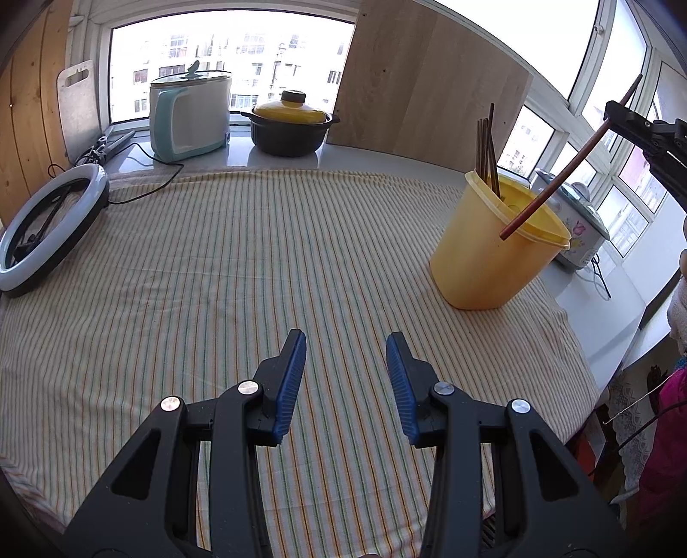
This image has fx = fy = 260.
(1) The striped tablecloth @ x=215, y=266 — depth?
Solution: Looks like 25.3 centimeters.
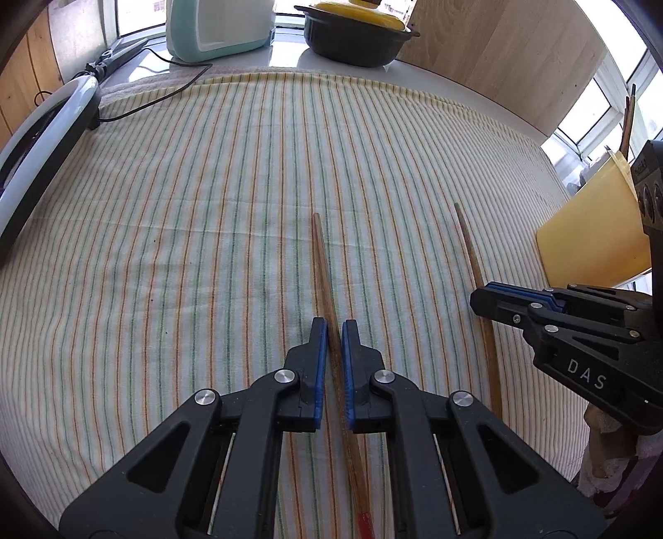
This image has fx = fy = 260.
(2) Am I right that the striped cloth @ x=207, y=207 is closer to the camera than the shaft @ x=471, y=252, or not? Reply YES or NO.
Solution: YES
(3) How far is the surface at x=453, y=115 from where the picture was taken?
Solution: Close to 27.6 centimeters.
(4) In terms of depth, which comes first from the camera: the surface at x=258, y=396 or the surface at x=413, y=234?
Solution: The surface at x=258, y=396, I think.
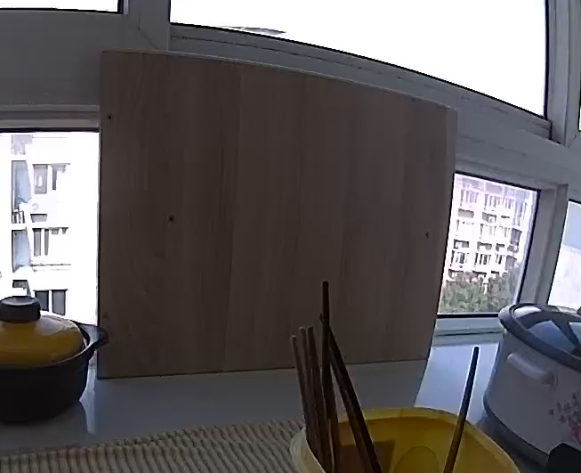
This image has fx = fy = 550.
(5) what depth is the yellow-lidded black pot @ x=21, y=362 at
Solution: The camera is 49.2 centimeters from the yellow-lidded black pot @ x=21, y=362.
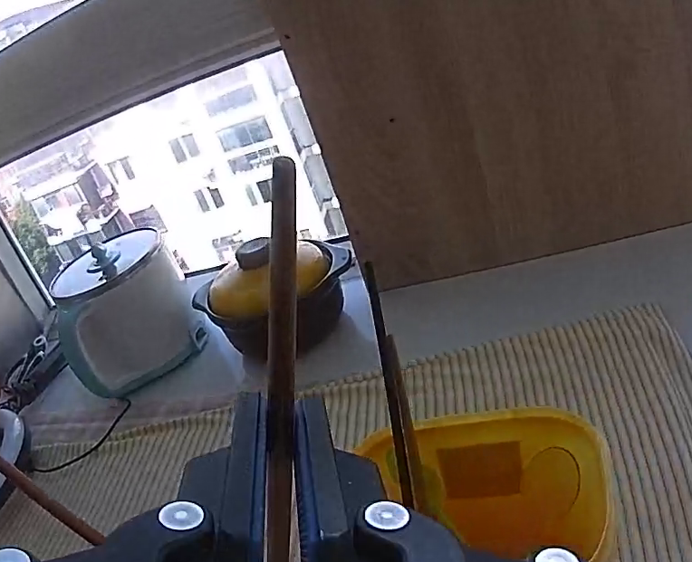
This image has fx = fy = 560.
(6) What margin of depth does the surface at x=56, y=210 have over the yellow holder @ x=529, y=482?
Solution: The surface at x=56, y=210 is 51.0 centimeters farther back.
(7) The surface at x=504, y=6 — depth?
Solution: The depth is 51.8 centimeters.
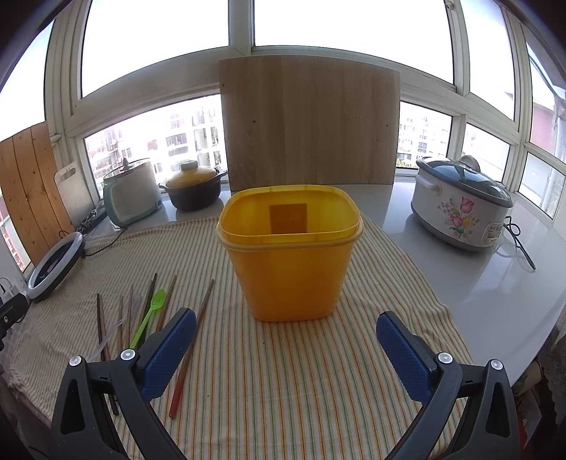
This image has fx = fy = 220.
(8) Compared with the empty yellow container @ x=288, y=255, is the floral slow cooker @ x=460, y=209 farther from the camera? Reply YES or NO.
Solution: YES
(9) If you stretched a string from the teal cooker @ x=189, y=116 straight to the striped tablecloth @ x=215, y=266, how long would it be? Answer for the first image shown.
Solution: Looks like 28.9 centimeters.
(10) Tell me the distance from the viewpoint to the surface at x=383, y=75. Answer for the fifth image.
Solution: Roughly 46.7 centimeters.
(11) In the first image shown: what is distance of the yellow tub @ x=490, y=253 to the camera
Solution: I'd say 23.4 centimeters.
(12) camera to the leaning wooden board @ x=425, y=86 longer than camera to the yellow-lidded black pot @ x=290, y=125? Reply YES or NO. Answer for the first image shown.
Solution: YES
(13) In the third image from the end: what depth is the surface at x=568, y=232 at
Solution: Somewhere near 126.9 centimeters.
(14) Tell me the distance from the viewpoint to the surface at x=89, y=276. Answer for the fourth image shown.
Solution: About 64.5 centimeters.
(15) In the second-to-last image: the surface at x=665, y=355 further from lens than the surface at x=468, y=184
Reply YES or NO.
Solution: NO
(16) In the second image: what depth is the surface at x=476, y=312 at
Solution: Roughly 14.3 centimeters from the viewpoint.
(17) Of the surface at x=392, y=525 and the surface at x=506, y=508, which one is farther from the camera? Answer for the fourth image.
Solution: The surface at x=506, y=508 is the farther one.
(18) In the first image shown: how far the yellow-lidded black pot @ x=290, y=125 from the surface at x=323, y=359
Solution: approx 38.7 centimeters
